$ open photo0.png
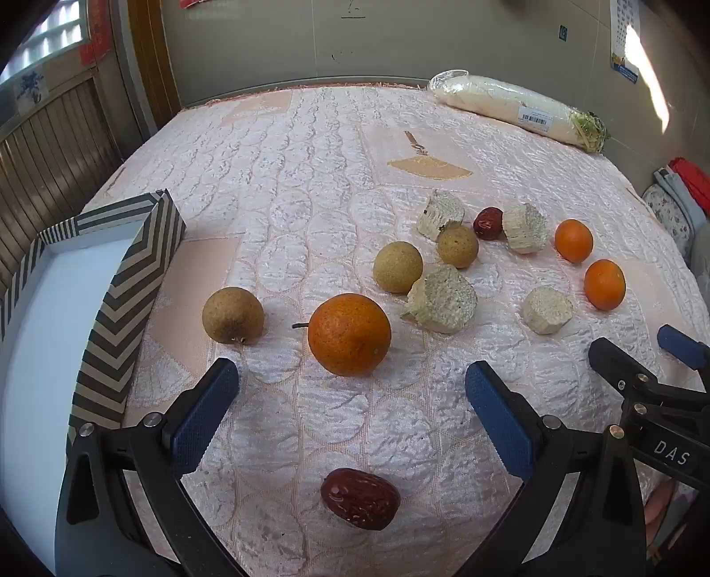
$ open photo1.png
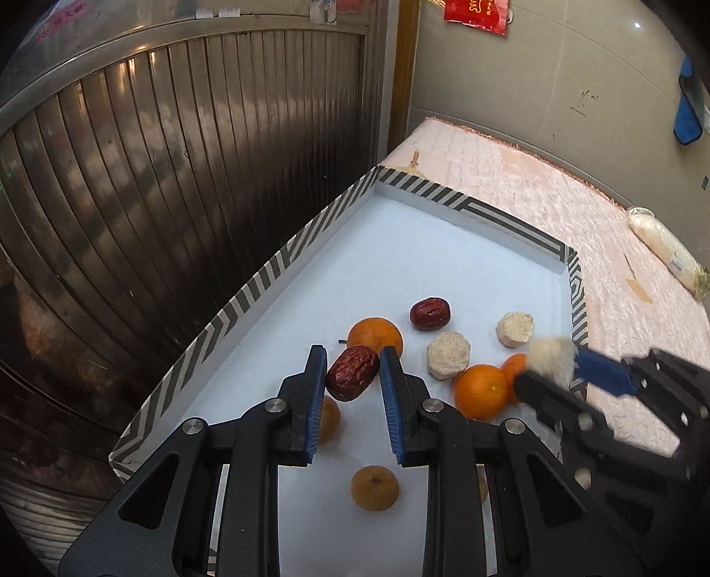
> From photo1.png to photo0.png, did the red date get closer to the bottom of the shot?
Yes
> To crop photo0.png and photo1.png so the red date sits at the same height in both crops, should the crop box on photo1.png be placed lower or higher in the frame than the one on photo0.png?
Higher
